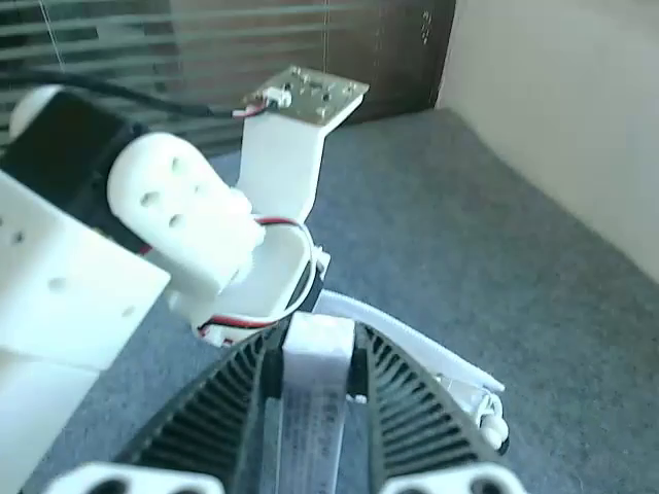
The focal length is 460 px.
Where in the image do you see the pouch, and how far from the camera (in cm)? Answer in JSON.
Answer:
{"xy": [310, 345], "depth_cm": 11.5}

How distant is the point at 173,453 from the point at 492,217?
551 millimetres

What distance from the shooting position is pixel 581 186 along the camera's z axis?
0.578 meters

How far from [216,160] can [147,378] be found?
341 mm

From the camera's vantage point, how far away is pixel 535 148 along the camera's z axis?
2.066 feet

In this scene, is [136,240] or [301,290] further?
[301,290]

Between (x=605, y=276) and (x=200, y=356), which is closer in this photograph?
(x=200, y=356)

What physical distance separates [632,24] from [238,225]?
1.681 ft

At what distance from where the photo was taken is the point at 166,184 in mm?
112

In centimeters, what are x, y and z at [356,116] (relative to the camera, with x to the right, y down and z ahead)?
(2.5, -22.4, 79.5)

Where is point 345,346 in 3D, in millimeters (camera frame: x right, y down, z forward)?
(1, 25, 115)

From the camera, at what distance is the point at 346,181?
2.056 ft

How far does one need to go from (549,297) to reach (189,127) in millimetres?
532

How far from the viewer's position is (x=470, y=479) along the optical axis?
0.243 feet

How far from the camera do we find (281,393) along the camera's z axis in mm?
119

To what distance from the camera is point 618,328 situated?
462mm

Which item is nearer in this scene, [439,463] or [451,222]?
[439,463]

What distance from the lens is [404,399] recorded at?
96mm

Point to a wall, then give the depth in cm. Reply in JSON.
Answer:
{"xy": [556, 114], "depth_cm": 58.7}
